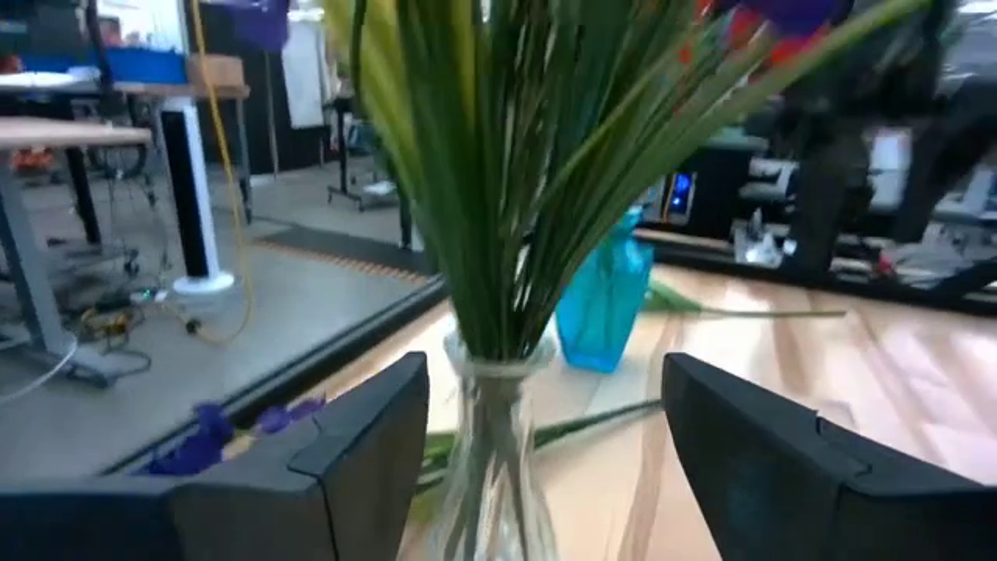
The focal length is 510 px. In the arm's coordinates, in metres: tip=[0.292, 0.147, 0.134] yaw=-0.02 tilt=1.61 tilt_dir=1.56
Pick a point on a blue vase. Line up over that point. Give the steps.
Blue vase: at (600, 303)
Going straight down, the gripper lands: below the image
Error right in the image ≈ 0.063 m
Error up in the image ≈ 0.254 m
Image right, in the arm's axes = (cos(yaw), sin(yaw)) = (cos(-0.02), sin(-0.02)) = (1.000, -0.020)
Image up, in the arm's axes = (-sin(yaw), cos(yaw)) = (0.020, 1.000)
Move = error right × image right + error up × image up = 0.063 × (1.000, -0.020) + 0.254 × (0.020, 1.000) = (0.068, 0.253) m
Target = tip + move = (0.292, 0.147) + (0.068, 0.253) = (0.360, 0.400) m
Length of the move = √(0.068² + 0.253²) = 0.262 m
Lined up already (within 0.02 m)? 0.262 ≥ 0.02, so no
